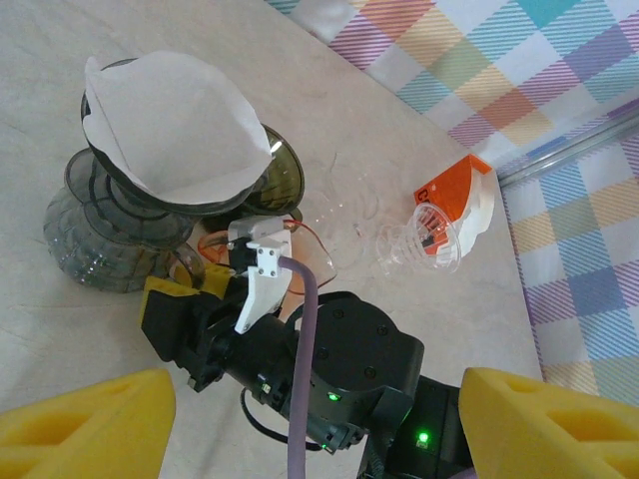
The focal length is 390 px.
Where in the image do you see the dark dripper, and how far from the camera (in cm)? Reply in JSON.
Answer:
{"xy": [100, 185], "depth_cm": 26.4}

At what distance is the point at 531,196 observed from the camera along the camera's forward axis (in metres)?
0.974

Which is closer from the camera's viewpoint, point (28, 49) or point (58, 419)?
point (58, 419)

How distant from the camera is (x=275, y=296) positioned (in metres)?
0.299

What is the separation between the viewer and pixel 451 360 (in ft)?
1.998

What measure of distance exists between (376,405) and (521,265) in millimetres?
862

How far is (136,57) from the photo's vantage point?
0.435 meters

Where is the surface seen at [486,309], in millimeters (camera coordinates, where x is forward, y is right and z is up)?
(731, 325, -129)

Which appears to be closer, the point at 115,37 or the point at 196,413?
the point at 196,413

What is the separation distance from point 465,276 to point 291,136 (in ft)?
1.372

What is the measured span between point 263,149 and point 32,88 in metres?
0.256

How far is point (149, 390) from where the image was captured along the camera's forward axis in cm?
8.0

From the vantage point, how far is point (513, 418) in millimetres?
70

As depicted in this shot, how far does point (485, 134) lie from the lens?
0.897m

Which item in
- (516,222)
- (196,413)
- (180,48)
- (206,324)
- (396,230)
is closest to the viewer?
(206,324)

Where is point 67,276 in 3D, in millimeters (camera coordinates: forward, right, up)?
(319, -202, -30)

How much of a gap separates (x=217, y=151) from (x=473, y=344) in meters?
0.585

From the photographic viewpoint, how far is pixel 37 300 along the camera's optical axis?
0.987ft

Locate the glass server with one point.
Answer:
(90,244)
